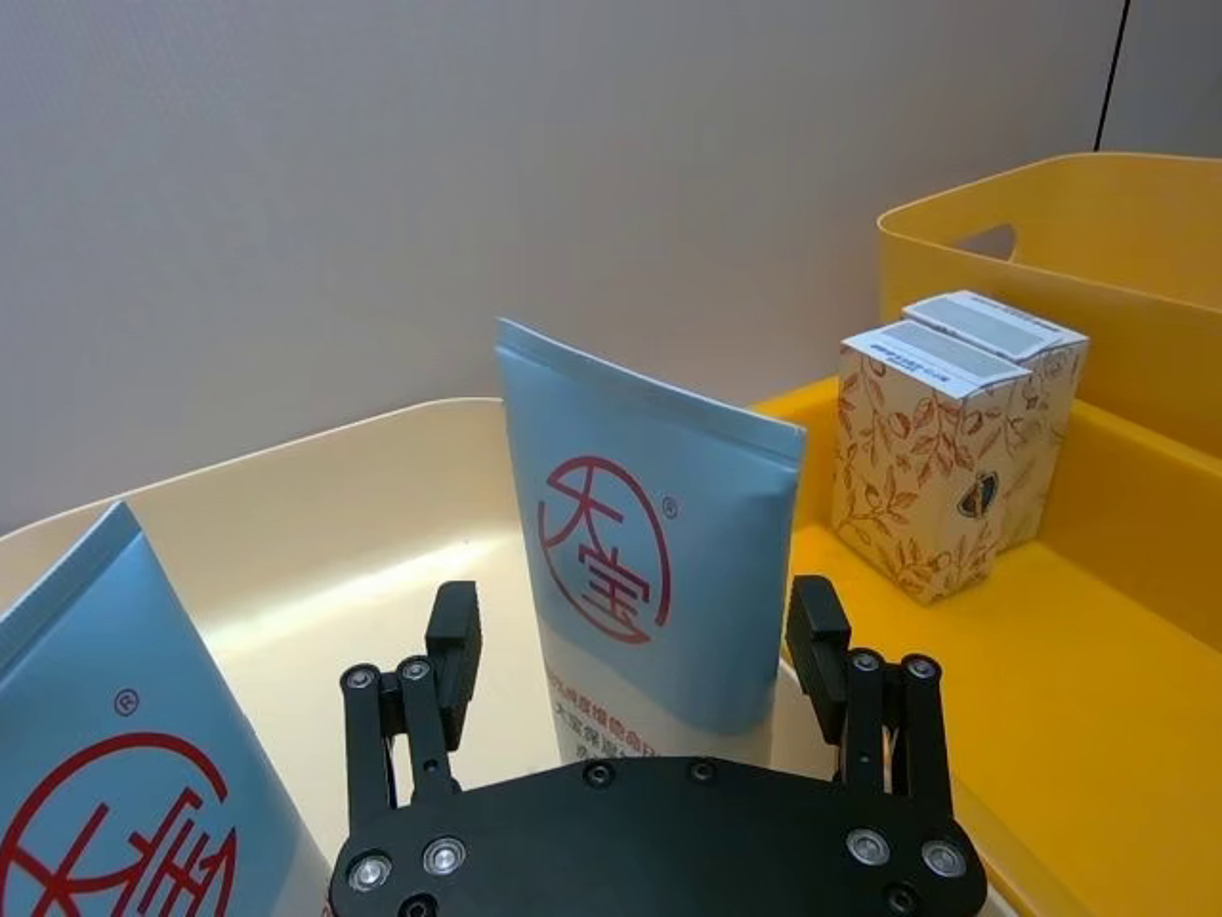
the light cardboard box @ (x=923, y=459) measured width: 7 cm
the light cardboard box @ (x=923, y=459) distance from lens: 28 cm
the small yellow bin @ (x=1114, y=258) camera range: 46 cm
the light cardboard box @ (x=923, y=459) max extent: 10 cm
